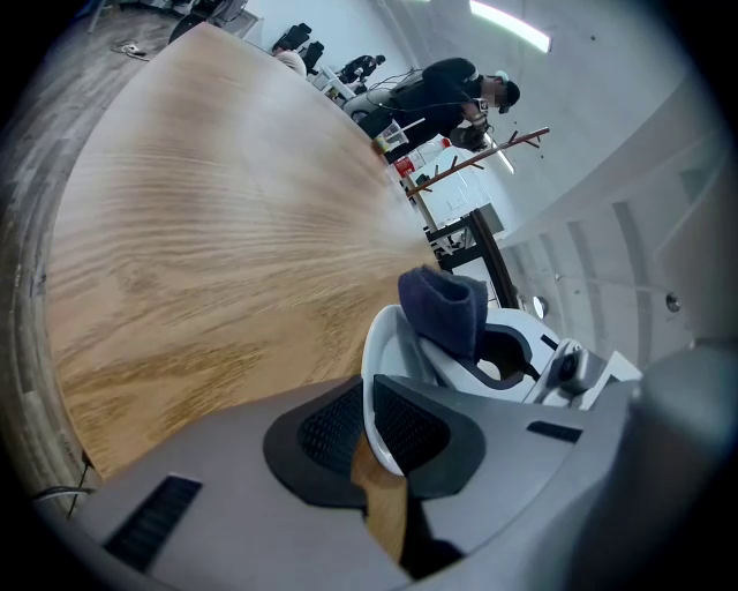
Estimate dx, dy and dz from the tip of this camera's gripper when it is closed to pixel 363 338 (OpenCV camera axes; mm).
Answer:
(-10, -16, 31)

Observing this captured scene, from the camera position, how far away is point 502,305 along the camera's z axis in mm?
647

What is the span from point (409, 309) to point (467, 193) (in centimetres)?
528.4

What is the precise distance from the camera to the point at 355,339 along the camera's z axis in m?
0.131

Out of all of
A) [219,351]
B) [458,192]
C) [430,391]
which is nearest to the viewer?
[219,351]

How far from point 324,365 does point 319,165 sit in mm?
206

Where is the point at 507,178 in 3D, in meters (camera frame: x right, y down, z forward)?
(3.601, -2.916, 3.241)

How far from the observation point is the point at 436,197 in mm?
4267

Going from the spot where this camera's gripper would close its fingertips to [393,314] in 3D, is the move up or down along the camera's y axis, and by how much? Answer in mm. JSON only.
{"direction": "up", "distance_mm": 33}

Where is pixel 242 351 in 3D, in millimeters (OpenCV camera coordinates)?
(-54, 26, 65)

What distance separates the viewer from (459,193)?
396.8 cm

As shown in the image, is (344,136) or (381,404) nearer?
(381,404)

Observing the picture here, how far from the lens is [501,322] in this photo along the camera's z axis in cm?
12.3

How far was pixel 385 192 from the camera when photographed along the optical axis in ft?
1.237

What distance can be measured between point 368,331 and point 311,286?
63 mm

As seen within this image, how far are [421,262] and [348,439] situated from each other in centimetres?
38.4

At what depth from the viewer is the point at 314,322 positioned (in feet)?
0.338

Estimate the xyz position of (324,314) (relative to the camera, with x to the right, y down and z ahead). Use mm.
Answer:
(-27, 14, 112)

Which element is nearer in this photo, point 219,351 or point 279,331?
point 219,351

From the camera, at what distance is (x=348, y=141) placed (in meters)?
0.311

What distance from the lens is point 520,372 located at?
0.305 feet

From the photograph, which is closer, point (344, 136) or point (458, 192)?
point (344, 136)

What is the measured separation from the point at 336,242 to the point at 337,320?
2.76 inches

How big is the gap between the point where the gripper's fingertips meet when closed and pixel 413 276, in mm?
77

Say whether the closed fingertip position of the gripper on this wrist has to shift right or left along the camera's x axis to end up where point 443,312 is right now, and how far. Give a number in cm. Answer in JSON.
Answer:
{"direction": "right", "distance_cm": 4.4}

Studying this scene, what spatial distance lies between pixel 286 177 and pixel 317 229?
5.3 centimetres

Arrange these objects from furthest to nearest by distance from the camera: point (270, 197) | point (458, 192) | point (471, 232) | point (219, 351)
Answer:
point (458, 192) > point (471, 232) > point (270, 197) > point (219, 351)
